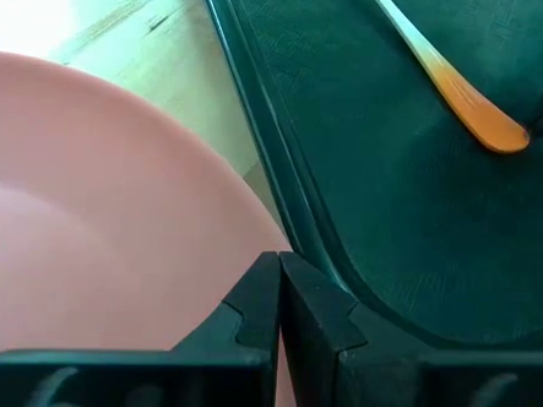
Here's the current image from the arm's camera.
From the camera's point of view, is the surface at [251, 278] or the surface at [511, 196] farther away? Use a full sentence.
Of the surface at [511, 196] and the surface at [251, 278], the more remote from the camera is the surface at [511, 196].

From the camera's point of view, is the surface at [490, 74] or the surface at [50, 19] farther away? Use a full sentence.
Of the surface at [50, 19] and the surface at [490, 74], the more remote from the camera is the surface at [490, 74].

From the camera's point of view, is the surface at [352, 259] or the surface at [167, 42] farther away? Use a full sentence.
Of the surface at [167, 42] and the surface at [352, 259], the more remote from the camera is the surface at [167, 42].

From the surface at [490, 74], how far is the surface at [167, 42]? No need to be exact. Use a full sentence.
In the real scene, the surface at [490, 74] and the surface at [167, 42] are separated by 14 cm, point to point.

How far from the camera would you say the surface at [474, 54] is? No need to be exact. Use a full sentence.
Seen from the camera, the surface at [474, 54] lies at a depth of 19 cm.

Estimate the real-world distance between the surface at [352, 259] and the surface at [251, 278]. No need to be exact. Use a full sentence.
The surface at [352, 259] and the surface at [251, 278] are 6 cm apart.

